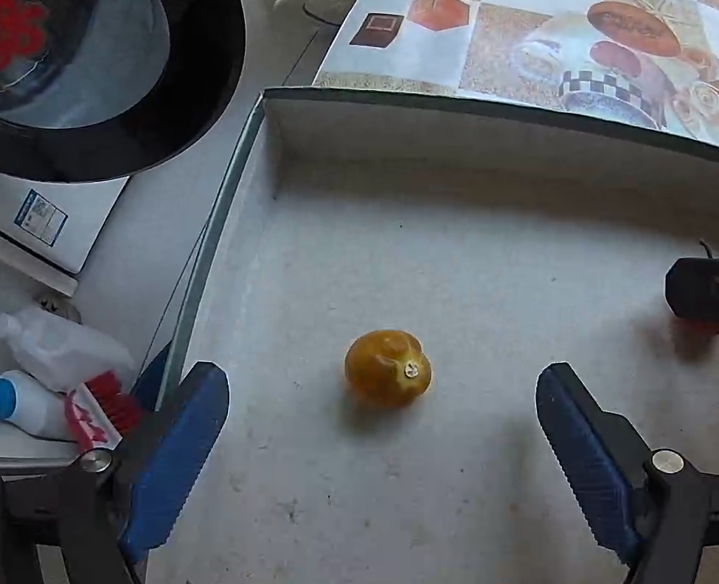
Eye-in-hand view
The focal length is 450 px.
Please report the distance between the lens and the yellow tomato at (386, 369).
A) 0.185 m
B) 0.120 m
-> B
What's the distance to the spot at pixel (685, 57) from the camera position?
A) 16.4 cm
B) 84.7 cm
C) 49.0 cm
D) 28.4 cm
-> A
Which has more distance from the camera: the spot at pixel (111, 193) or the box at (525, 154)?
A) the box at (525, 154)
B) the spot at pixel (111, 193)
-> B
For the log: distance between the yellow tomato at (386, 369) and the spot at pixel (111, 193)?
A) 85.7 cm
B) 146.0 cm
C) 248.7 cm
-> A
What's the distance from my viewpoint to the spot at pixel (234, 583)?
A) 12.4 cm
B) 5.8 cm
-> A
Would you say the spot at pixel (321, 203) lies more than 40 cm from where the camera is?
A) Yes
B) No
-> B
